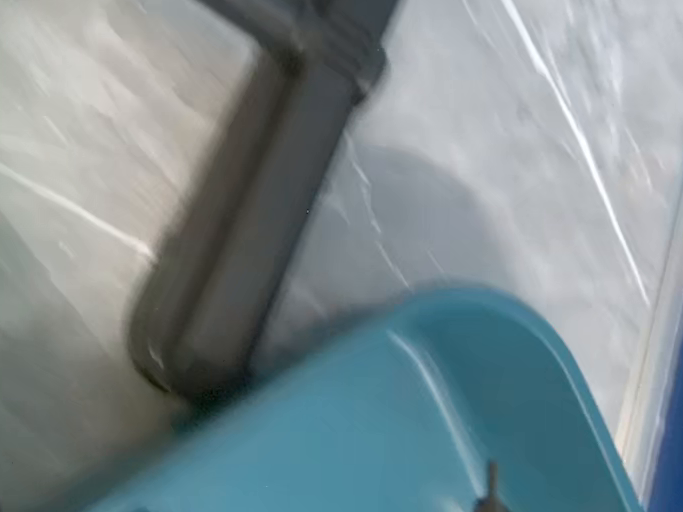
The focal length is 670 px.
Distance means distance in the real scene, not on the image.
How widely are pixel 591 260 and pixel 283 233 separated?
172 millimetres

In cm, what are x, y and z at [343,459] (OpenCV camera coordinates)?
(-0.2, 6.8, 26.4)

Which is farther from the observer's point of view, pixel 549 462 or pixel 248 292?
pixel 549 462

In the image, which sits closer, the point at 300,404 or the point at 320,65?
the point at 320,65

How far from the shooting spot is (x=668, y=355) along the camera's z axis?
401 millimetres

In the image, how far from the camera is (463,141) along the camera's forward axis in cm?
29.4

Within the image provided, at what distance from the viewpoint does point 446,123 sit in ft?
0.95

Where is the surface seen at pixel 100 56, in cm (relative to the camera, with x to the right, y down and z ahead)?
(-8.6, -6.6, 22.2)

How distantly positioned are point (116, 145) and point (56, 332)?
0.06 metres

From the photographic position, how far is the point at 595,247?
329mm

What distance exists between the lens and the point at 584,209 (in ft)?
1.07

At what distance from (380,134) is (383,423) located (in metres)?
0.10

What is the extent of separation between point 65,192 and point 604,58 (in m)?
0.26

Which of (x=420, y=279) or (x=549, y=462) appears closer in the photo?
(x=549, y=462)

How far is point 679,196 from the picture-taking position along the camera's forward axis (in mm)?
361

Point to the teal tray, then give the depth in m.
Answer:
(336,429), 0.263 m

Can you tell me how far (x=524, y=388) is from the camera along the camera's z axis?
0.803 feet

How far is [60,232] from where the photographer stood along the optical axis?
0.22 metres
